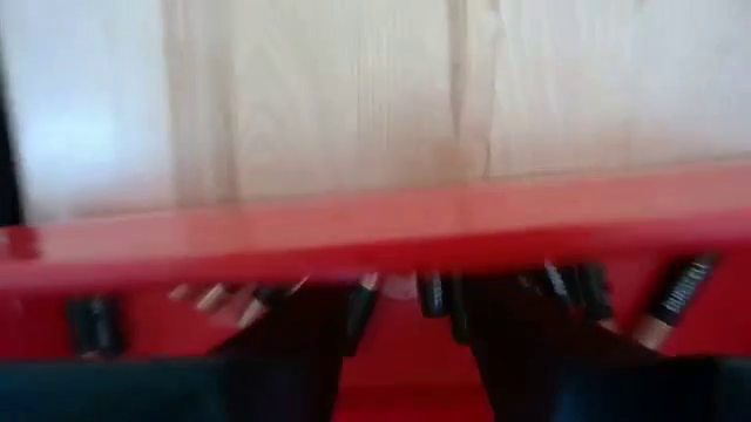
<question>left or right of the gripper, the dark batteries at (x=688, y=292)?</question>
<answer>Right.</answer>
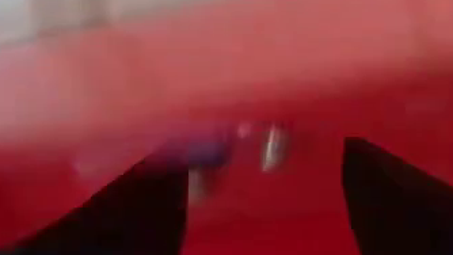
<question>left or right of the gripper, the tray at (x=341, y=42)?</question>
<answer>Right.</answer>
